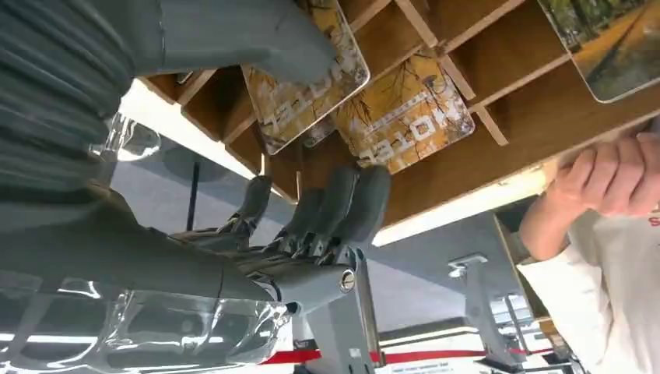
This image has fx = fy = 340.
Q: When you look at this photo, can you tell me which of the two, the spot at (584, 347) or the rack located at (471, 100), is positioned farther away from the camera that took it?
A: the spot at (584, 347)
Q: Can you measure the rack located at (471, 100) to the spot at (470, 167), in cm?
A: 4.3 cm
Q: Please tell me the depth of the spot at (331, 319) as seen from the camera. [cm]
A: 131.3 cm
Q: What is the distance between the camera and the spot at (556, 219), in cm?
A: 48.5 cm
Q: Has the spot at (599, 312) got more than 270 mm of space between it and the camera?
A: yes
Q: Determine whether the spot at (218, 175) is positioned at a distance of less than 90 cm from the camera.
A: no
